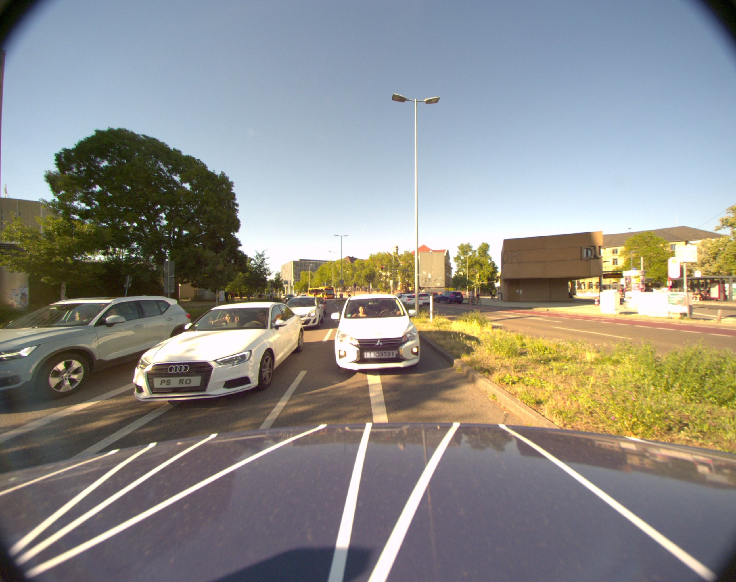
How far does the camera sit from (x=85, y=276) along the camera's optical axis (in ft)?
32.7

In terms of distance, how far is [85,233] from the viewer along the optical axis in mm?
9560

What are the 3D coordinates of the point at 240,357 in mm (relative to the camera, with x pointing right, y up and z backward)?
(-1918, -939, -3829)

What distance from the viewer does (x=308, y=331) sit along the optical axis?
38.5 ft

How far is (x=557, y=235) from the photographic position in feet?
93.3

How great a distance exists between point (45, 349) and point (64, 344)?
25 centimetres

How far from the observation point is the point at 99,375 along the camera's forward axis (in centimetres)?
481

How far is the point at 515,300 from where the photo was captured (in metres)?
33.4

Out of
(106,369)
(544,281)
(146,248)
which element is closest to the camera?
(106,369)

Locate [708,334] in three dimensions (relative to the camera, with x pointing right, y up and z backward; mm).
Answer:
(11732, -1411, -8949)

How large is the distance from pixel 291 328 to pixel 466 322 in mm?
7576

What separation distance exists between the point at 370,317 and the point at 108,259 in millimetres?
45552

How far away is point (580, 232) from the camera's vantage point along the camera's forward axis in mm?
27512

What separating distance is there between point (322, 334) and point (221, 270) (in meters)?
15.5

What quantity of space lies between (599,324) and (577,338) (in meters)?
4.46

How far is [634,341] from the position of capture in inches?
323

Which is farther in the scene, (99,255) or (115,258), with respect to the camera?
(115,258)

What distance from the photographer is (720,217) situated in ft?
186

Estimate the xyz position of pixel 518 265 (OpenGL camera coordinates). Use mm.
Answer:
(17332, 3253, -30069)

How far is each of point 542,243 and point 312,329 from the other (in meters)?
28.9

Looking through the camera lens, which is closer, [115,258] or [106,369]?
[106,369]

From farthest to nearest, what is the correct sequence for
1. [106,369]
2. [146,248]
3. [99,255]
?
[146,248], [99,255], [106,369]

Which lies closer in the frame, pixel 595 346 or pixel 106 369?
pixel 106 369
